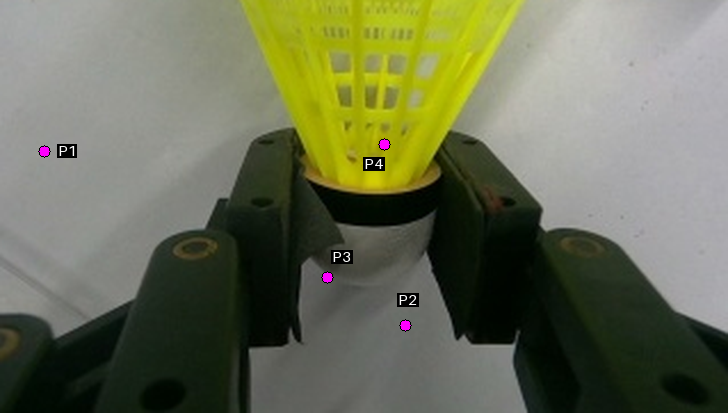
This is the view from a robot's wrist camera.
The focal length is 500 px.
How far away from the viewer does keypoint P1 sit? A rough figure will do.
10 cm.

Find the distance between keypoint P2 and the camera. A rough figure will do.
12 cm.

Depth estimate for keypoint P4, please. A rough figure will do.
8 cm.

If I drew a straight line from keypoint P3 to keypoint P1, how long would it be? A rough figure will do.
7 cm.

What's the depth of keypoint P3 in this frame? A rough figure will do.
11 cm.

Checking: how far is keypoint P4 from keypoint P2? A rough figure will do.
5 cm.

